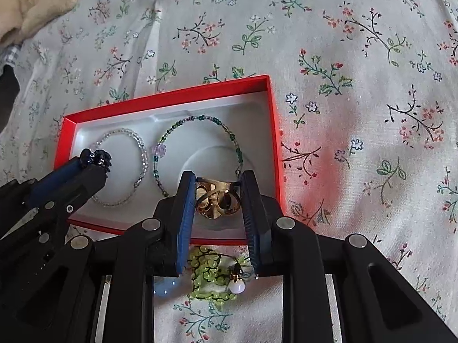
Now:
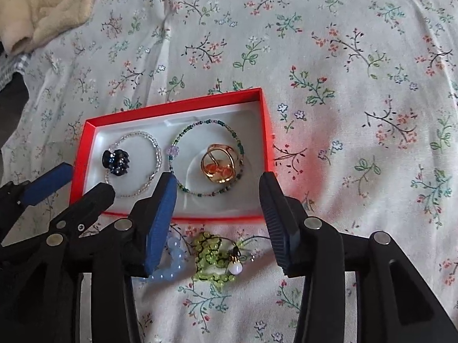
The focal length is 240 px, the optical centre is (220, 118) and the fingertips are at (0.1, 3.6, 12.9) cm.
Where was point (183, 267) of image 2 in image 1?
[177, 283]
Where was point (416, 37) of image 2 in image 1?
[436, 22]
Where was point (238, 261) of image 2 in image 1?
[240, 280]
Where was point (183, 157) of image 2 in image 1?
[173, 158]
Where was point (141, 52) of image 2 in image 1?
[128, 37]
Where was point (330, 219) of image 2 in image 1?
[348, 231]
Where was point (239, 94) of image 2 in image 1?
[241, 82]
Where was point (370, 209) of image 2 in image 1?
[394, 220]
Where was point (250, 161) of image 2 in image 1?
[252, 163]
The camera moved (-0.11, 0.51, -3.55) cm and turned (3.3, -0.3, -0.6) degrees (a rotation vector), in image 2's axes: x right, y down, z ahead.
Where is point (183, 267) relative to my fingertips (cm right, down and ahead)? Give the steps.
In image 1: (177, 283)
Lens distortion: too large to triangulate
Depth by eye ≈ 18.2 cm
Right of the camera ≈ -3.3 cm
Down from the camera ≈ 13.2 cm
From the fingertips = (right, down, depth) - fingertips = (-3.3, 13.2, 18.2) - (0.1, 3.6, 12.9) = (-3.4, 9.6, 5.3) cm
Between the fingers? no
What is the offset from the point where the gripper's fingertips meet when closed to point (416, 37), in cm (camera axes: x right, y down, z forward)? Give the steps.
In image 1: (436, 22)
Lens distortion: too large to triangulate
Depth by eye ≈ 18.3 cm
Right of the camera ≈ 21.1 cm
Down from the camera ≈ -8.8 cm
From the fingertips = (right, down, depth) - fingertips = (21.1, -8.8, 18.3) - (0.1, 3.6, 12.9) = (21.0, -12.4, 5.4) cm
Between the fingers? no
